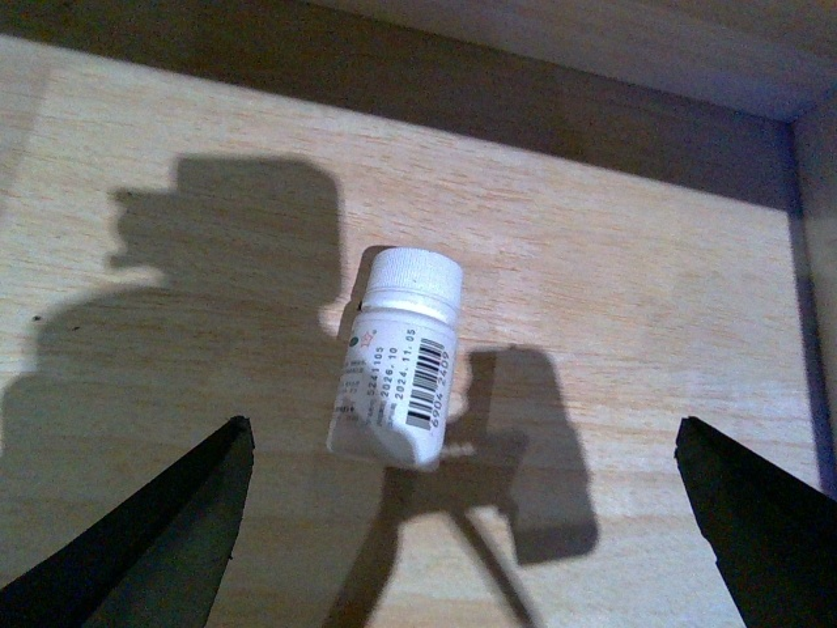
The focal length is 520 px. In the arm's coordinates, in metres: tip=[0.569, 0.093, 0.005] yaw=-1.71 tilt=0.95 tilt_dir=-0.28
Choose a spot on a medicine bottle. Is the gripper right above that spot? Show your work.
Medicine bottle: at (399, 359)
Spot straight below the gripper: (428, 458)
Gap right in the image ≈ -0.008 m
Gap up in the image ≈ 0.023 m
Image right, in the arm's axes = (cos(yaw), sin(yaw)) = (cos(-1.71), sin(-1.71)) = (-0.139, -0.990)
Image up, in the arm's axes = (-sin(yaw), cos(yaw)) = (0.990, -0.139)
Move = gap right × image right + gap up × image up = -0.008 × (-0.139, -0.990) + 0.023 × (0.990, -0.139) = (0.024, 0.005) m
Target = tip + move = (0.569, 0.093) + (0.024, 0.005) = (0.593, 0.098) m
Distance to move = √(0.024² + 0.005²) = 0.025 m
Lined up (within 0.02 m)? 0.025 ≥ 0.02, so no
